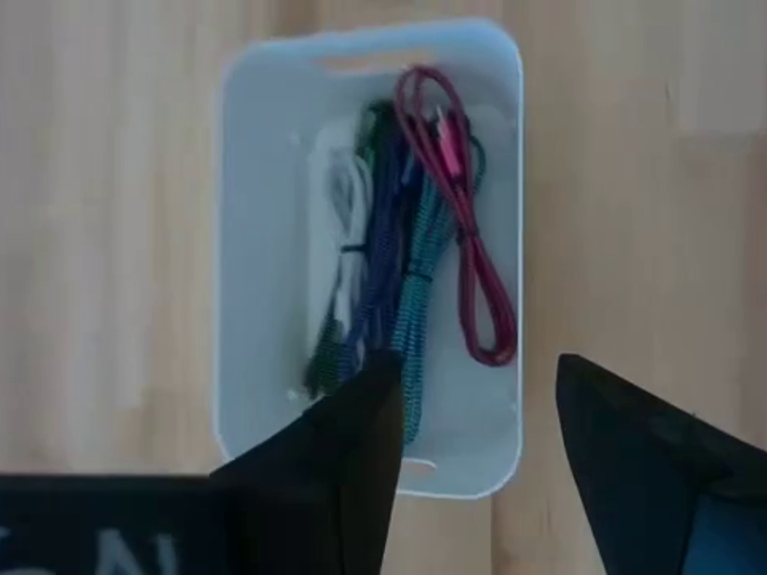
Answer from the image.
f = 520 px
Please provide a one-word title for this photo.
Cords
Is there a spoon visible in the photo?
No, there is no spoon visible in the photo.
Tell me if the tool tip is pointed at the bin located at <254, 240> with no more than 40 millimetres of miss.
No
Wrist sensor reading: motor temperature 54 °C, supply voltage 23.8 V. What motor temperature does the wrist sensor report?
54 °C
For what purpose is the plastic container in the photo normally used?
Storing small items
